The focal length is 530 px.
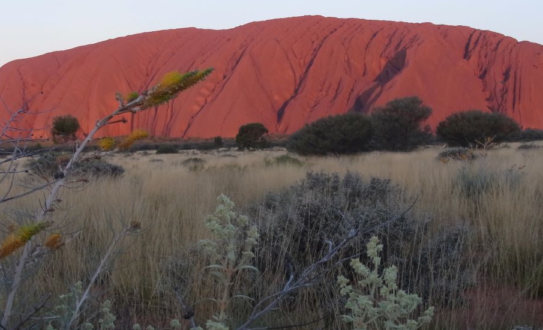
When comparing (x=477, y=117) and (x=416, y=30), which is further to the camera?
(x=416, y=30)

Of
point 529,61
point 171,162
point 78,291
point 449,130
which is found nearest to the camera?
point 78,291

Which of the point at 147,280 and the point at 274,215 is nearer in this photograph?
the point at 147,280

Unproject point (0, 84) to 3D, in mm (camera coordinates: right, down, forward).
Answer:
(-37141, -11095, 72639)

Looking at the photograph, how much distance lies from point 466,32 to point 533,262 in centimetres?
6569

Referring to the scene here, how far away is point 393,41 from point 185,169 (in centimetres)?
5477

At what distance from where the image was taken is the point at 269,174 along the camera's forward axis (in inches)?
348

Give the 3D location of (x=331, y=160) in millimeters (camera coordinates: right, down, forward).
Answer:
(1587, -121, 13901)

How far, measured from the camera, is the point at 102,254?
328 centimetres

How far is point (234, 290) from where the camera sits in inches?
124

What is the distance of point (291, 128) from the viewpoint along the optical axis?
5525 centimetres

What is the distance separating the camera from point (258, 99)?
58358mm

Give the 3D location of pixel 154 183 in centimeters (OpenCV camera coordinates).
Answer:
(-183, 29, 826)

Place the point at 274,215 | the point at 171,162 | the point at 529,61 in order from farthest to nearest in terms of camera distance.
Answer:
the point at 529,61
the point at 171,162
the point at 274,215

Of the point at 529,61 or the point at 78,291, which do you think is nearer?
the point at 78,291

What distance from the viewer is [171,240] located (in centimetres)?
427

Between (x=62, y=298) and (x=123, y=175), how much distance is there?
8.62 meters

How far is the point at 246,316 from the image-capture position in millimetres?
2860

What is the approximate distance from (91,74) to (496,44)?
49659mm

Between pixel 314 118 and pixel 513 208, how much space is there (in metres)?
49.2

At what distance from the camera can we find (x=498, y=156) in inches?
483

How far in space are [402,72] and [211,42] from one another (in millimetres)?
27056

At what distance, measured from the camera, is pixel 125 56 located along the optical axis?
68.3 meters
